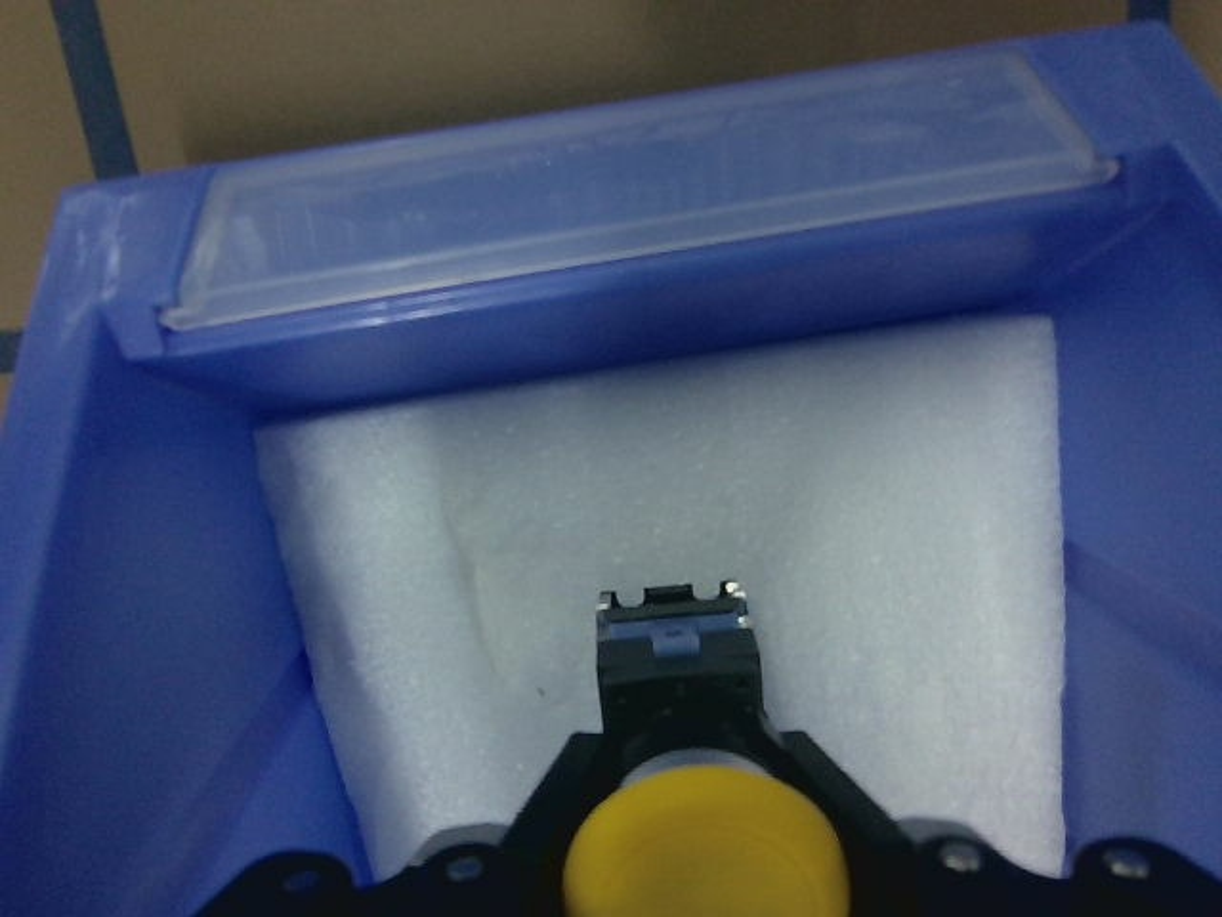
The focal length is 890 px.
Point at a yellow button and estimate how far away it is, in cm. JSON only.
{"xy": [705, 862], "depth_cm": 10.6}
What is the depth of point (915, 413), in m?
0.187
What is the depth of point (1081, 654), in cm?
19.6
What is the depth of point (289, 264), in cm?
15.0
